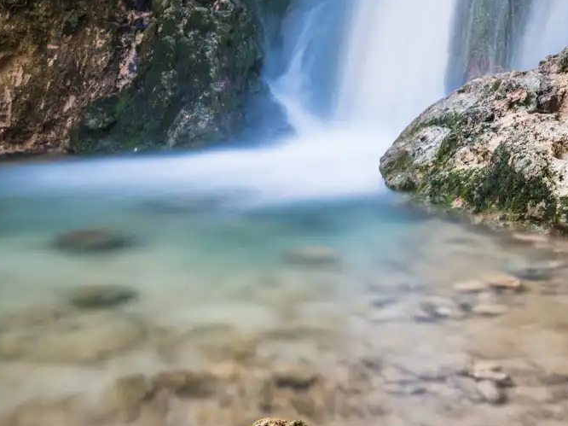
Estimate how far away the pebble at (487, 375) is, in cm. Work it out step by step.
Edge pixels: (467, 372), (512, 381)
Real size ≈ 15.1 cm
Size in pixels = √((512 - 467)² + (381 - 372)²) = 46 px
Focal length ≈ 770 px
Distance from the camera = focal length × real size / size in pixels = 770 × 15.1 / 46 = 252.8 cm
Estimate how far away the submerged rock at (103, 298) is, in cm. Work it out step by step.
Edge pixels: (69, 302), (136, 294)
Real size ≈ 30.2 cm
Size in pixels = √((136 - 69)² + (302 - 294)²) = 67 px
Distance from the camera = focal length × real size / size in pixels = 770 × 30.2 / 67 = 347.1 cm
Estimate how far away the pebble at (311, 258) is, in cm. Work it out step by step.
Edge pixels: (283, 257), (338, 257)
Real size ≈ 28.7 cm
Size in pixels = 338 - 283 = 55 px
Distance from the camera = focal length × real size / size in pixels = 770 × 28.7 / 55 = 401.8 cm
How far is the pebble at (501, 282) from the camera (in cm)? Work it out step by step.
Edge pixels: (483, 281), (523, 283)
Real size ≈ 17.7 cm
Size in pixels = √((523 - 483)² + (283 - 281)²) = 40 px
Distance from the camera = focal length × real size / size in pixels = 770 × 17.7 / 40 = 340.7 cm
